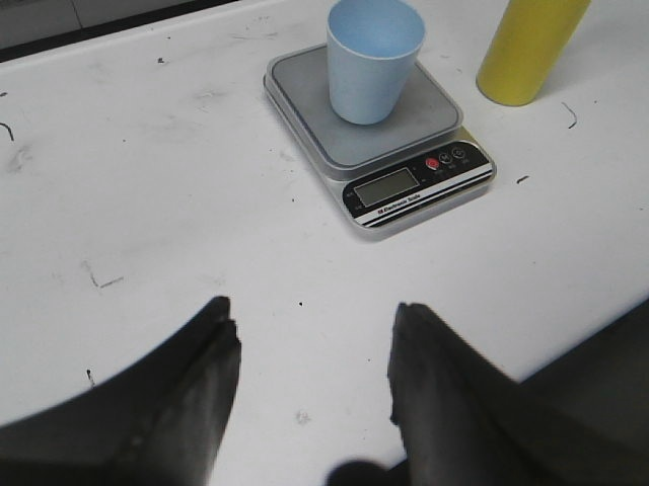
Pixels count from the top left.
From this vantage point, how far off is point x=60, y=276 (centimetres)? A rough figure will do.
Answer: about 38 cm
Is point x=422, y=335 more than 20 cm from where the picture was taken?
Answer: nope
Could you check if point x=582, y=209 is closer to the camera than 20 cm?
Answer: nope
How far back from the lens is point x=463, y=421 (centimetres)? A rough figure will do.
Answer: about 8 cm
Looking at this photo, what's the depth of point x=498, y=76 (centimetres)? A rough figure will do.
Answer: about 50 cm
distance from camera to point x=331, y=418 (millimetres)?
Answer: about 336 mm
